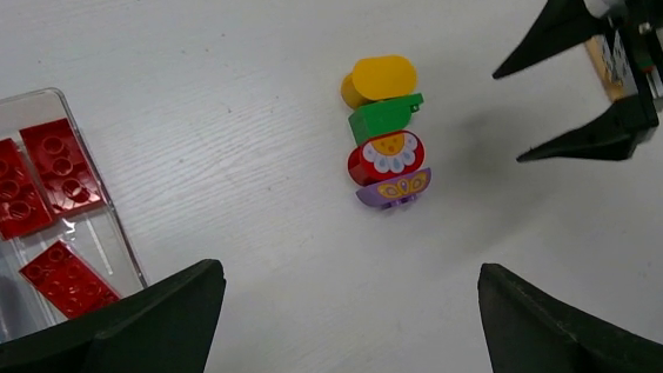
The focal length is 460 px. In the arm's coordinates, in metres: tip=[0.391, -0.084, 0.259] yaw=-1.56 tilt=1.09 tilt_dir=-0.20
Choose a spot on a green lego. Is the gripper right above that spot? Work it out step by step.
Green lego: pixel (382, 117)
Where the gripper would land: (248, 286)
Offset right in the picture ≈ 0.104 m
Offset up in the picture ≈ 0.147 m
Picture right, in the arm's axes = (cos(yaw), sin(yaw)) = (cos(-1.56), sin(-1.56)) = (0.011, -1.000)
Picture up, in the arm's axes = (-sin(yaw), cos(yaw)) = (1.000, 0.011)
Move = offset right × picture right + offset up × picture up = 0.104 × (0.011, -1.000) + 0.147 × (1.000, 0.011) = (0.148, -0.102) m
Goal = tip + move = (0.391, -0.084) + (0.148, -0.102) = (0.539, -0.186) m
Distance to move = √(0.148² + (-0.102)²) = 0.180 m
Lined up (within 0.02 m)? 0.180 ≥ 0.02, so no
